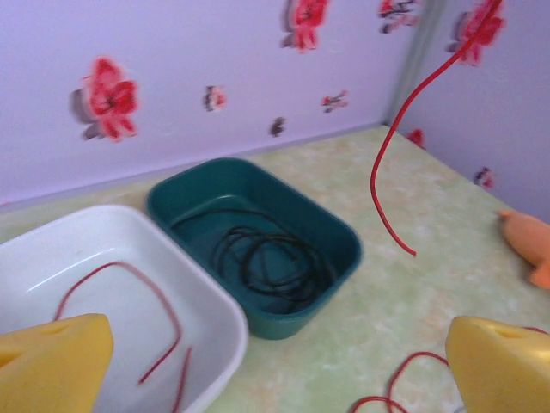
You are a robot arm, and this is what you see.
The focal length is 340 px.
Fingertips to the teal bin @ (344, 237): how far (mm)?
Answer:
312
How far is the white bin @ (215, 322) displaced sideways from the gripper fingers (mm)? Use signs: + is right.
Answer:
-62
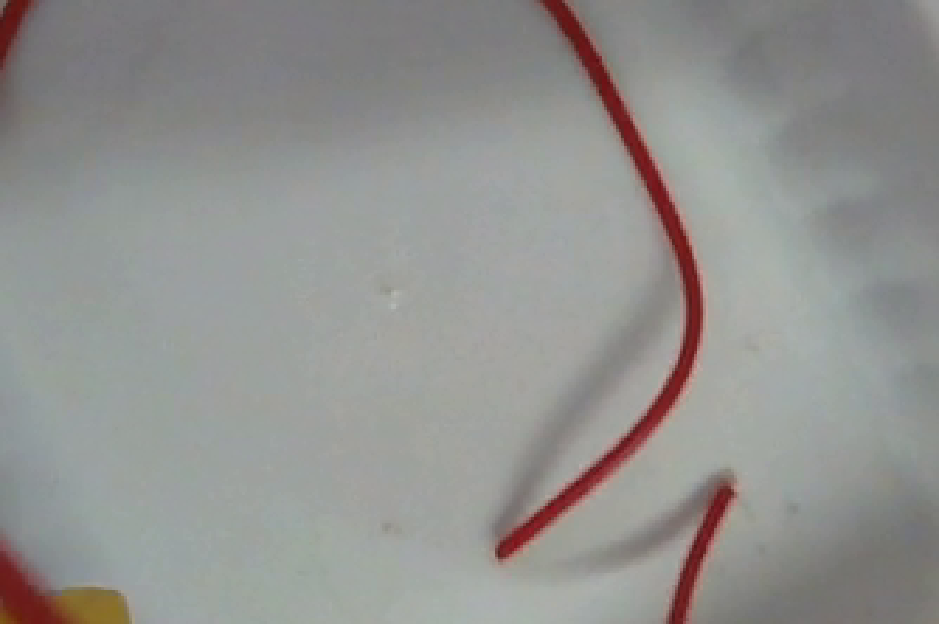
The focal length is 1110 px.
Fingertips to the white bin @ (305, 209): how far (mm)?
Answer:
108
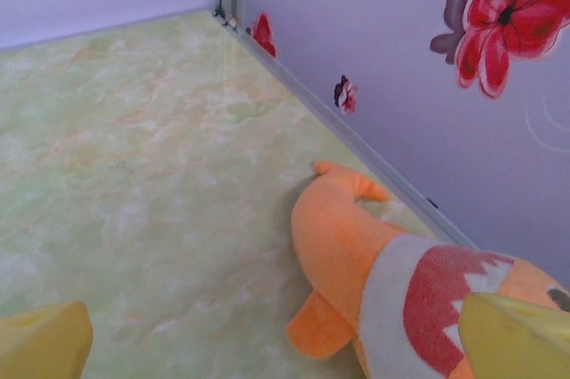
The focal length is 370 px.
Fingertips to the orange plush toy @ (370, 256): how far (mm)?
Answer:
115
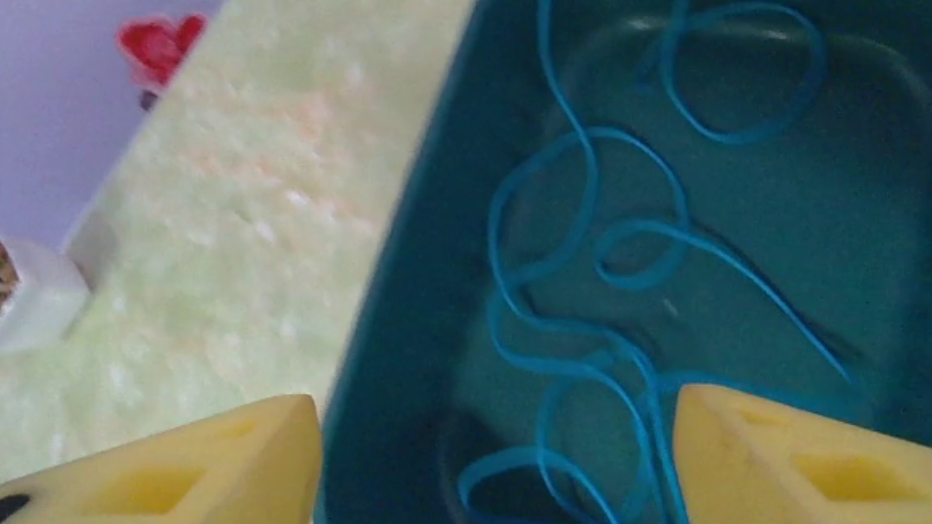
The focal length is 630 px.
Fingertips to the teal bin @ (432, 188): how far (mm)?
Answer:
132
